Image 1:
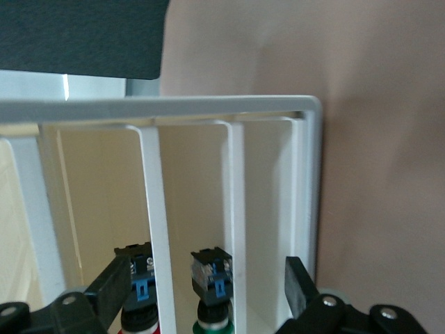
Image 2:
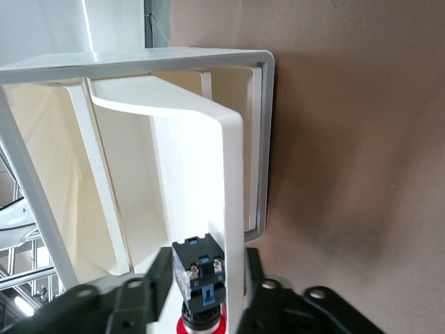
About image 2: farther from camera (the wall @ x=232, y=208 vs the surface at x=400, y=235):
The surface at x=400, y=235
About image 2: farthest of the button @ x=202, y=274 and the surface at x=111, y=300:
The button @ x=202, y=274
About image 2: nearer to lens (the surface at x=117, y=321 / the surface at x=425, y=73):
The surface at x=117, y=321
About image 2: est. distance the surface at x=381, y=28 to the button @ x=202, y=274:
22.5 cm
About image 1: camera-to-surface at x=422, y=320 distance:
19.2 cm
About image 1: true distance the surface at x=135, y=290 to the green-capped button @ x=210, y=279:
6.4 cm
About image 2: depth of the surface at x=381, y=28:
20.9 cm
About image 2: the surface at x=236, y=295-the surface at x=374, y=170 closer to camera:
The surface at x=236, y=295
